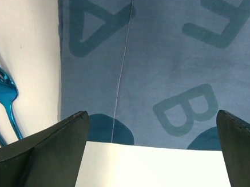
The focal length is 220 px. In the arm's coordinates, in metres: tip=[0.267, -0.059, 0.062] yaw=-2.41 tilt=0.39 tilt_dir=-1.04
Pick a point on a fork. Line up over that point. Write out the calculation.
Fork: at (0, 90)
Spot straight below the gripper: (148, 84)
Error right in the image ≈ -0.125 m
Error up in the image ≈ -0.002 m
Image right, in the arm's axes = (cos(yaw), sin(yaw)) = (cos(-2.41), sin(-2.41)) = (-0.744, -0.668)
Image up, in the arm's axes = (-sin(yaw), cos(yaw)) = (0.668, -0.744)
Move = error right * image right + error up * image up = -0.125 * (-0.744, -0.668) + (-0.002) * (0.668, -0.744) = (0.092, 0.085) m
Target = tip + move = (0.267, -0.059) + (0.092, 0.085) = (0.359, 0.026) m
Length of the move = sqrt(0.092^2 + 0.085^2) = 0.125 m
Already lined up (within 0.02 m)? 0.125 >= 0.02, so no
